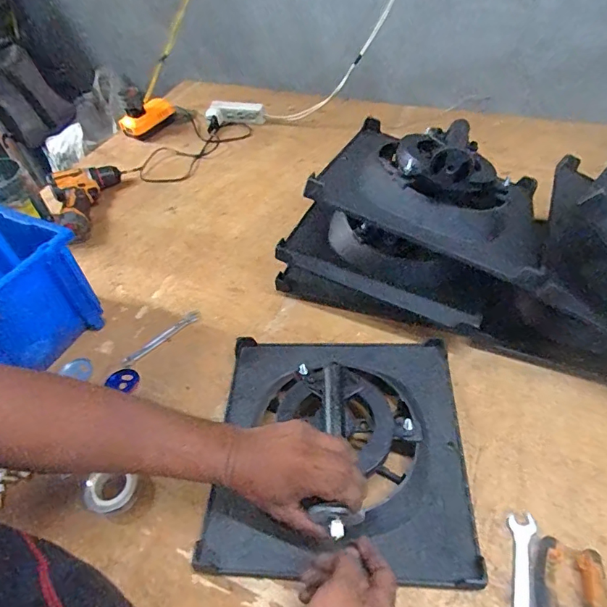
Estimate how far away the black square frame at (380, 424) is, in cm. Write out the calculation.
Endpoints: (192, 559), (484, 559)
Real size ≈ 34.5 cm
Size in pixels = 484 - 192 = 292 px
Focal length ≈ 450 px
Depth = focal length × real size / size in pixels = 450 × 34.5 / 292 = 53.2 cm
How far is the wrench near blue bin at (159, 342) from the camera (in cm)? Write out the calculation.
Endpoints: (121, 365), (198, 312)
Real size ≈ 14.9 cm
Size in pixels = √((198 - 121)² + (365 - 312)²) = 93 px
Depth = focal length × real size / size in pixels = 450 × 14.9 / 93 = 72.1 cm
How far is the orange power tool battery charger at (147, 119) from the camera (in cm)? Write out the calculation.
Endpoints: (123, 133), (172, 104)
Real size ≈ 14.7 cm
Size in pixels = √((172 - 123)² + (133 - 104)²) = 57 px
Depth = focal length × real size / size in pixels = 450 × 14.7 / 57 = 116.1 cm
